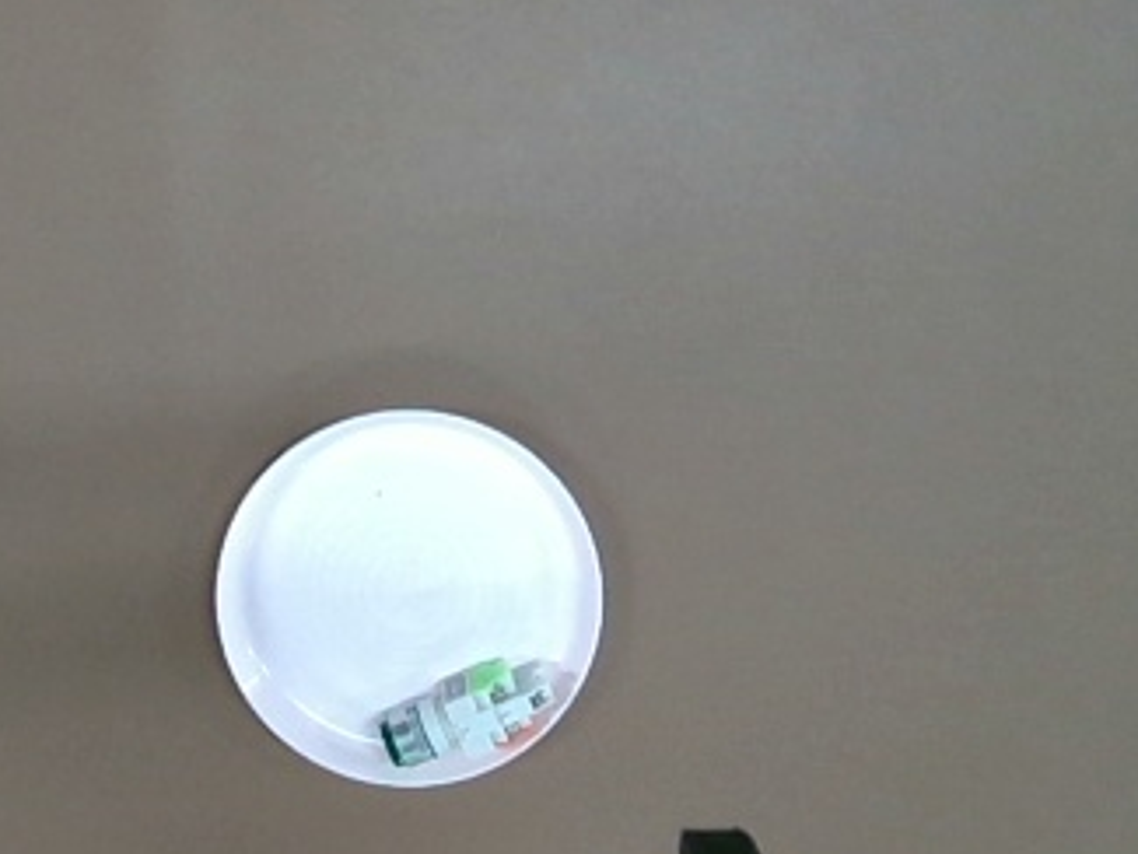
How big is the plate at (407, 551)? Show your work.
Real size ≈ 18.3 cm
Edge pixels: (218, 598), (600, 598)
Apparent size = 600 - 218 = 382 px
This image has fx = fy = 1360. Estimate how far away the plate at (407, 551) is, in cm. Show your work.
Depth = focal length × real size / apparent size = 1360 × 18.3 / 382 = 65.2 cm
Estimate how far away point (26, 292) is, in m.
0.66
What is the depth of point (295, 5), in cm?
63.8
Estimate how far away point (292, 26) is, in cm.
63.9
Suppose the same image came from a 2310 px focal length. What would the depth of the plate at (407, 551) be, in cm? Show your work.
Depth = focal length × real size / apparent size = 2310 × 18.3 / 382 = 110.7 cm
